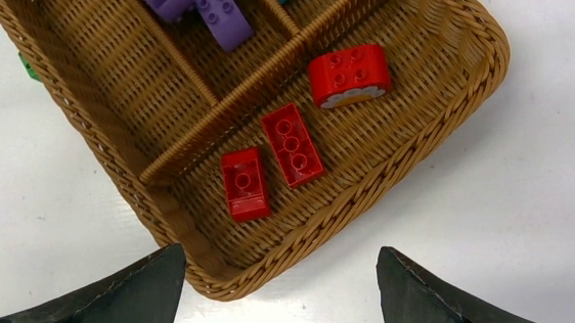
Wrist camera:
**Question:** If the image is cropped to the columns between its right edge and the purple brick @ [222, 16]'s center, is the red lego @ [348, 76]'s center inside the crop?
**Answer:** yes

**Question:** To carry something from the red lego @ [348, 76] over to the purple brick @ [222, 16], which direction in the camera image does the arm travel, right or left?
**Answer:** left

